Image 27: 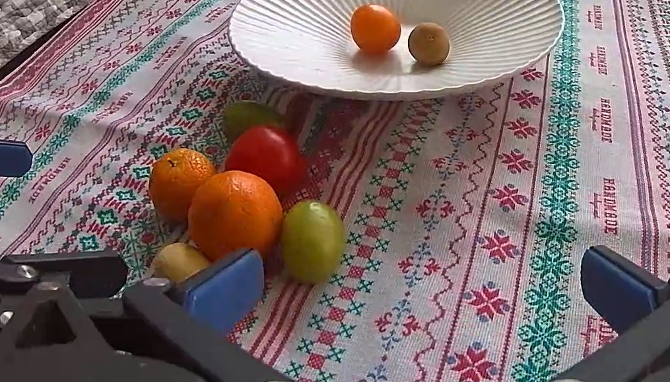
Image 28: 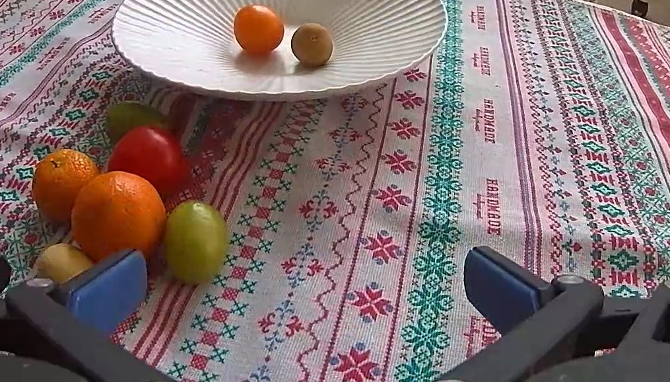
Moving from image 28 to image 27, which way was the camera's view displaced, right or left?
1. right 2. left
2.
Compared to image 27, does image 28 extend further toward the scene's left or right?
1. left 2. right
2.
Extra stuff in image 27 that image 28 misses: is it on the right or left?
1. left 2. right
1.
